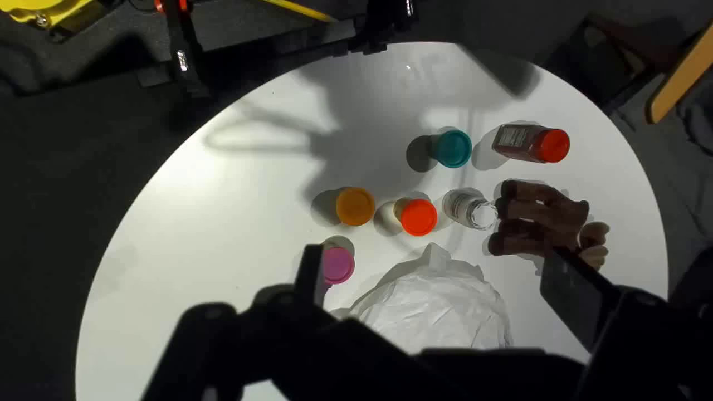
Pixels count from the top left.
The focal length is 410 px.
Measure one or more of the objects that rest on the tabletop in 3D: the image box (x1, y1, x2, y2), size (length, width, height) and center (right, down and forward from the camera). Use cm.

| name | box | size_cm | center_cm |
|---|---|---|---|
| red capped spice bottle | [492, 124, 570, 163] | [4.8, 4.2, 10.5] | [23.5, -7.9, 56.8] |
| orange lidded container | [394, 199, 437, 237] | [4.7, 4.3, 6.5] | [7.6, 1.8, 57.0] |
| teal lidded container | [430, 130, 472, 168] | [4.5, 4.4, 5.6] | [12.6, -7.4, 56.7] |
| clear glass jar | [443, 189, 497, 230] | [4.3, 3.6, 8.3] | [15.8, 1.1, 57.9] |

